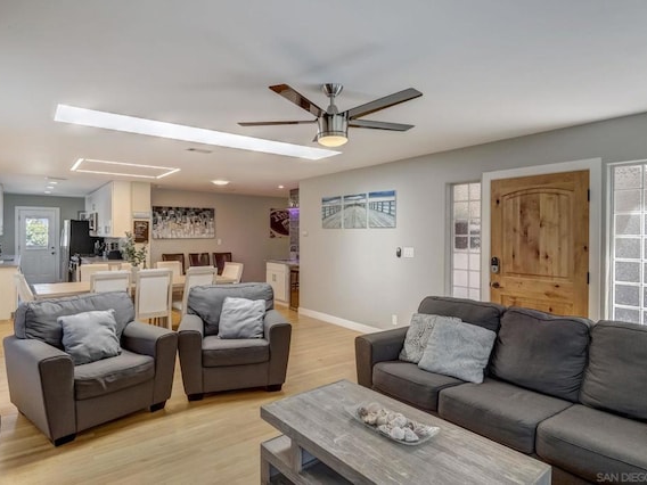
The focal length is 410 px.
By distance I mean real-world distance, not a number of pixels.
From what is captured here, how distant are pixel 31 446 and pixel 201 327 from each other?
4.50 feet

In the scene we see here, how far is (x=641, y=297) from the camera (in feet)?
11.1

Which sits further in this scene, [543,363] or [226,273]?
[226,273]

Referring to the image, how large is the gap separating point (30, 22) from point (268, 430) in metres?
2.75

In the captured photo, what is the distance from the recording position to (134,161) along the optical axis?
17.1ft

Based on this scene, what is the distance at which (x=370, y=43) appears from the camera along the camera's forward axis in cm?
206

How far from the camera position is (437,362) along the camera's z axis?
286 centimetres

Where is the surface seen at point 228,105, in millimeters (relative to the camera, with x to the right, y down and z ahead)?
(-707, -1019, 3006)

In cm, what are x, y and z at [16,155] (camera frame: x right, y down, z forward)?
(-369, -105, 482)

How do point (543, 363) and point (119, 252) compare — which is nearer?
point (543, 363)

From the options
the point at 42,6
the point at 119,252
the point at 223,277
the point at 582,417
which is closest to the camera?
the point at 42,6

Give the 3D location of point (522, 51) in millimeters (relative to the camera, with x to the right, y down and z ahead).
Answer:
(1054, -1011, 2168)

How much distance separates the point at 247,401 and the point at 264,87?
2.48 metres

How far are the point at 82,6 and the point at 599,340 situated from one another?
320cm

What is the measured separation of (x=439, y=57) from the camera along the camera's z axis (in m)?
2.23

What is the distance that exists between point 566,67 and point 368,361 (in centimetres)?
232

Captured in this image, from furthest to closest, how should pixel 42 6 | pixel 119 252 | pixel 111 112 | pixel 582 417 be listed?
pixel 119 252 → pixel 111 112 → pixel 582 417 → pixel 42 6

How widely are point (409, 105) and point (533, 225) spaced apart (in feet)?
5.98

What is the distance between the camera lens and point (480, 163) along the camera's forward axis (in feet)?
14.2

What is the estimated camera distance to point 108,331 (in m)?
3.12

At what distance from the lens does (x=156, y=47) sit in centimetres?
208

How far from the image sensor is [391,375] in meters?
2.90

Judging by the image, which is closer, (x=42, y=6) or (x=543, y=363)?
(x=42, y=6)
